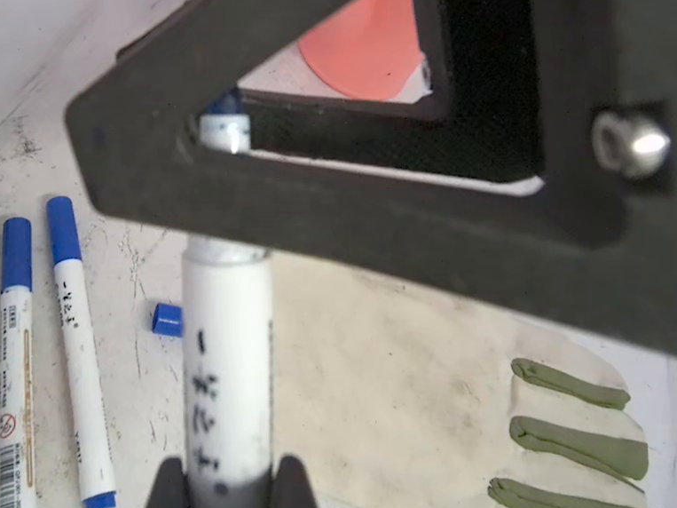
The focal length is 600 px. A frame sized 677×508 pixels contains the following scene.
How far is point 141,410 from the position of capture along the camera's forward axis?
27.7 cm

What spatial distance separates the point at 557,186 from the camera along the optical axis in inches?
3.01

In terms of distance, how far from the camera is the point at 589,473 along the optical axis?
380mm

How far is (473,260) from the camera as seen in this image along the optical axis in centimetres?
7.5

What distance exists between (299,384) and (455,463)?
0.294 ft

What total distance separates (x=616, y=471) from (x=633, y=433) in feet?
0.093

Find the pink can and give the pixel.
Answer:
(367, 36)

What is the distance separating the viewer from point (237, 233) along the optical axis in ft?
0.252

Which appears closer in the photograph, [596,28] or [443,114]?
[596,28]

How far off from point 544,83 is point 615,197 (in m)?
0.014

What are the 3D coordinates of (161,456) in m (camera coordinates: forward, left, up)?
(0.274, 0.081, -0.083)

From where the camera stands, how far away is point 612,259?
7.0 cm

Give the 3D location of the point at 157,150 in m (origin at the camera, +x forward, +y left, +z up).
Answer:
(0.072, 0.023, 0.012)

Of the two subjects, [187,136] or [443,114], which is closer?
[187,136]

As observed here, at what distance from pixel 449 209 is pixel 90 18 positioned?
0.359m

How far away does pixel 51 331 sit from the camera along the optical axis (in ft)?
0.886

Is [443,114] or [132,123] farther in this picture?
[443,114]

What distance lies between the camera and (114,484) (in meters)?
0.250
